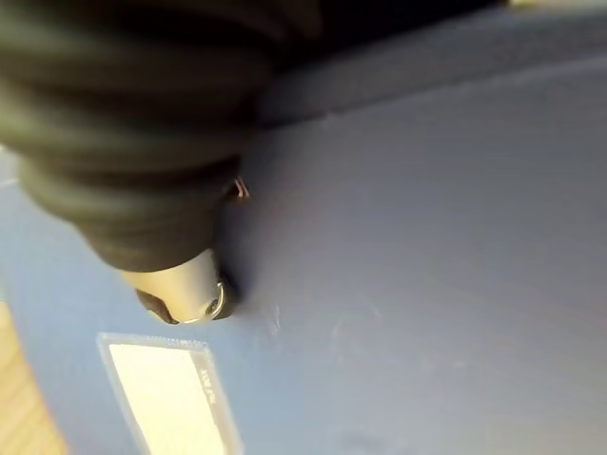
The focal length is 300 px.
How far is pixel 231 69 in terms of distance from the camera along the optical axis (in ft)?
0.230

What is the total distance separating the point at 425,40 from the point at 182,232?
0.334 feet

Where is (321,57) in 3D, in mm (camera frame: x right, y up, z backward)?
(5, 51, -94)

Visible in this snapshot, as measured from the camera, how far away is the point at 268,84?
0.322 ft

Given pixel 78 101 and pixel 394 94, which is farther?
pixel 394 94

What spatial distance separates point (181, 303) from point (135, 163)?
63mm

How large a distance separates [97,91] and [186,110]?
1.8 cm

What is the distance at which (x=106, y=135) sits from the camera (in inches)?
2.59

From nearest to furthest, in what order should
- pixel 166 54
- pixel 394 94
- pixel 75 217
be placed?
pixel 166 54, pixel 75 217, pixel 394 94

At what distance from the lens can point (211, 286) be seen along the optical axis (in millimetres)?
119

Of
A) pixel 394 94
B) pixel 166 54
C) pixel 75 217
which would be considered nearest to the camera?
pixel 166 54

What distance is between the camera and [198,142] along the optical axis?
0.077 m

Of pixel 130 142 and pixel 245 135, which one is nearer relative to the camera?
pixel 130 142

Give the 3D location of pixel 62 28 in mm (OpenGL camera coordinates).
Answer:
(-40, 33, -49)

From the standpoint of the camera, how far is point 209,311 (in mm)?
120

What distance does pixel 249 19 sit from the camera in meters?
0.065

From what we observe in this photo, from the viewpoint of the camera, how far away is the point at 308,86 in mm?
99

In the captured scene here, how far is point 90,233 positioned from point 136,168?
0.033m

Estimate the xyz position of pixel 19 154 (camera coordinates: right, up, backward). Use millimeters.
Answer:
(-70, 18, -72)

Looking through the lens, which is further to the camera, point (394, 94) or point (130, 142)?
point (394, 94)

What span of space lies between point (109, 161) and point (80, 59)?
0.022m

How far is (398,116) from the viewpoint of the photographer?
0.414 feet

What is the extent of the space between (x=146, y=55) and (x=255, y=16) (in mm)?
25
